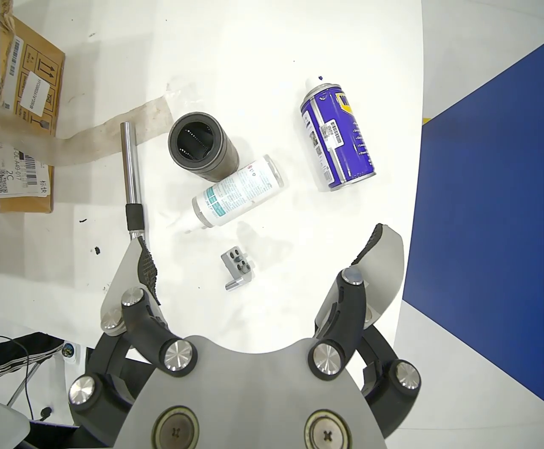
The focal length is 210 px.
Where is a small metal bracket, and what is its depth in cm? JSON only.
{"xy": [236, 265], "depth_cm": 22.6}
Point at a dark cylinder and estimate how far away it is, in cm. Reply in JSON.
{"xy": [202, 146], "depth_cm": 21.3}
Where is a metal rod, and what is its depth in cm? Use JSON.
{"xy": [131, 178], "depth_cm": 25.2}
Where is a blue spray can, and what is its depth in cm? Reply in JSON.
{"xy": [338, 136], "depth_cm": 18.5}
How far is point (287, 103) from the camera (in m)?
0.23
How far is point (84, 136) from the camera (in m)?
0.27
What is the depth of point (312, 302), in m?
0.23
